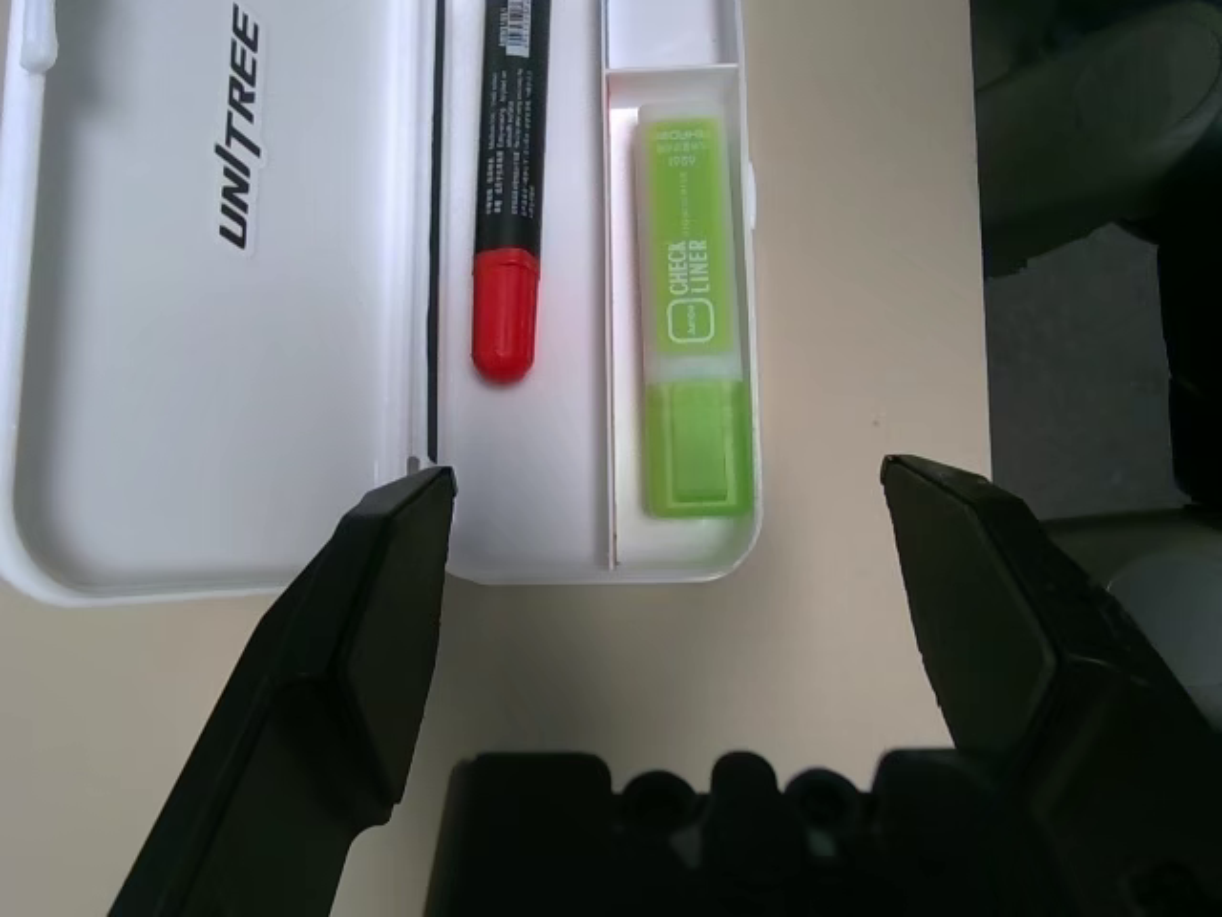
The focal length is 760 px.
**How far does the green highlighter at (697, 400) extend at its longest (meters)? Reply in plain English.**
The real-world length of the green highlighter at (697, 400) comes to approximately 0.110m.

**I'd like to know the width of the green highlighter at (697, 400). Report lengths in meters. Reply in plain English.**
The breadth of the green highlighter at (697, 400) is about 0.024m.

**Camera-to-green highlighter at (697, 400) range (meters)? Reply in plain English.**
From where the picture was taken, the green highlighter at (697, 400) is about 0.185m away.

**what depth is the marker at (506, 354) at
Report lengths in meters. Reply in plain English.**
The camera is separated from the marker at (506, 354) by 0.187m.

